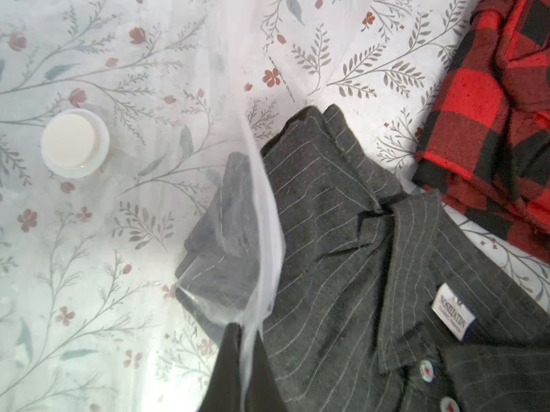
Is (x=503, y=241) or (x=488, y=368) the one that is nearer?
(x=488, y=368)

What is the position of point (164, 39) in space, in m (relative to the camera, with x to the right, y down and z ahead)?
(-0.098, -0.139, 0.193)

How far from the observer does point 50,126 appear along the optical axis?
0.167 metres

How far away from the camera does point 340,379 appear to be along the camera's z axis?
0.491 feet

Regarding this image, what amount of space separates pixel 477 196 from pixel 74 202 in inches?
13.30

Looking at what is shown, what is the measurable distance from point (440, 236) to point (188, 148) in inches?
8.34

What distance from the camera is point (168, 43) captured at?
193 mm

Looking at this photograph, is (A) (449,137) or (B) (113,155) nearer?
(B) (113,155)

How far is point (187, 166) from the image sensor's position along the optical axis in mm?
185

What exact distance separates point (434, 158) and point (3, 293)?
14.37 inches

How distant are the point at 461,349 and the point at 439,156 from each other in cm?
13.6

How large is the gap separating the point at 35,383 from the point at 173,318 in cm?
11.3

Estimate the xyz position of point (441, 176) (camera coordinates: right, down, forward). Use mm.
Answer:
(138, -23, 214)

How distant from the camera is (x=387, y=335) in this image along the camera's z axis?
16.8cm

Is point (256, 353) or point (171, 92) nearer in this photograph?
point (256, 353)

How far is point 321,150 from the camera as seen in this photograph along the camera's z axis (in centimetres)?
17.7

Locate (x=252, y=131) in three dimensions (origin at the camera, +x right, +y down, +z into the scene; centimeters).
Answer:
(-2.1, -5.9, 19.4)

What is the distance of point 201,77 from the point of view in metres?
0.194

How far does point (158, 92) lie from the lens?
0.615ft

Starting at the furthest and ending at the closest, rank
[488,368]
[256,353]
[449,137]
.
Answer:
[449,137] > [488,368] > [256,353]

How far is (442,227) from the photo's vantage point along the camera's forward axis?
204mm

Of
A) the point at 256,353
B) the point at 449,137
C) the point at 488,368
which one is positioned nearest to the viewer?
the point at 256,353

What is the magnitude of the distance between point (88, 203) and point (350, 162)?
21.1cm
